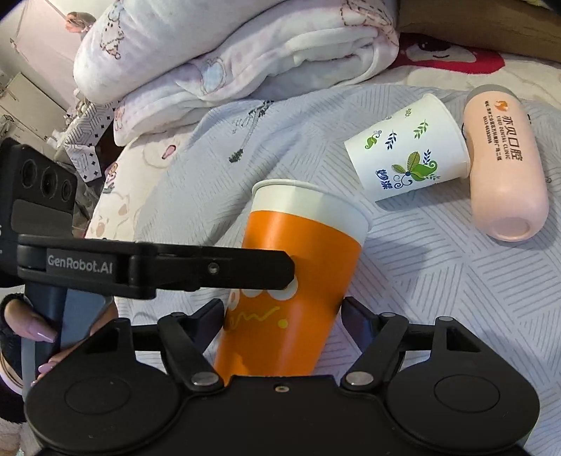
The white leaf-print paper cup @ (407, 151) and the point at (426, 316) sit about 10.9 cm from each other.
Checking the white leaf-print paper cup @ (407, 151) against the point at (158, 163), the one with less depth is the white leaf-print paper cup @ (407, 151).
Along the camera's viewing axis, the point at (426, 316) is 14.7 cm out.
